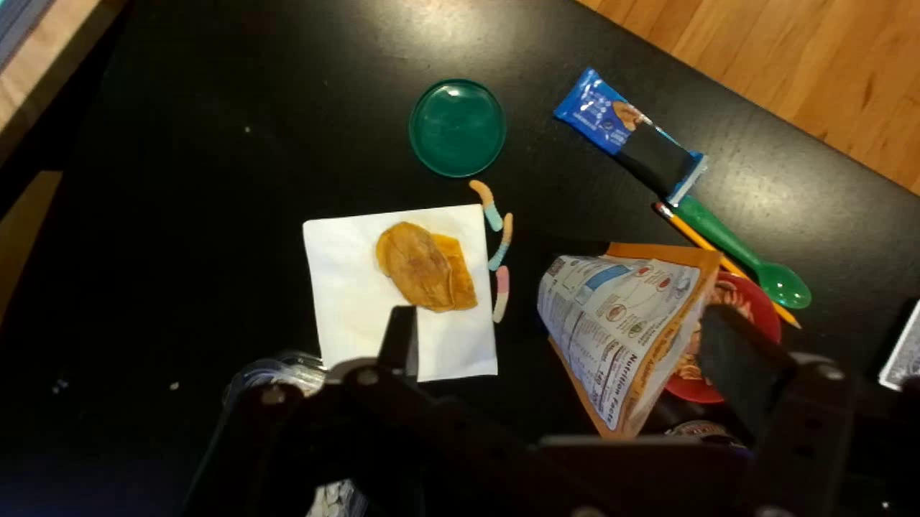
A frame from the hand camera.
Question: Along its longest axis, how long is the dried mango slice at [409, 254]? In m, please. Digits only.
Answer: 0.095

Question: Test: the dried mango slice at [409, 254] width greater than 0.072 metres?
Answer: No.

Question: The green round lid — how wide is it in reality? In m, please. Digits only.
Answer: 0.087

